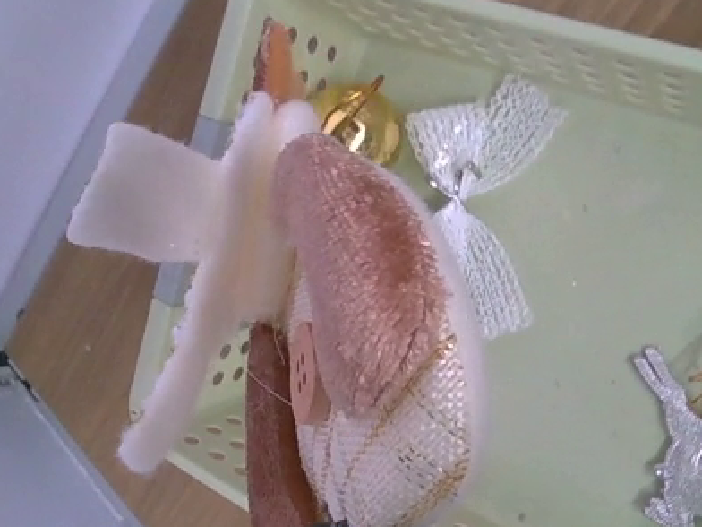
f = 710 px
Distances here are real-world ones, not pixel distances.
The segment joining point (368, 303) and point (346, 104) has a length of 23.9cm.
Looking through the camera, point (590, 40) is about 21.6cm away.
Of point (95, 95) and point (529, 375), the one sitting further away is point (95, 95).
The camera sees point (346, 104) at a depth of 30.8cm.
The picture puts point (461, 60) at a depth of 31.7cm.
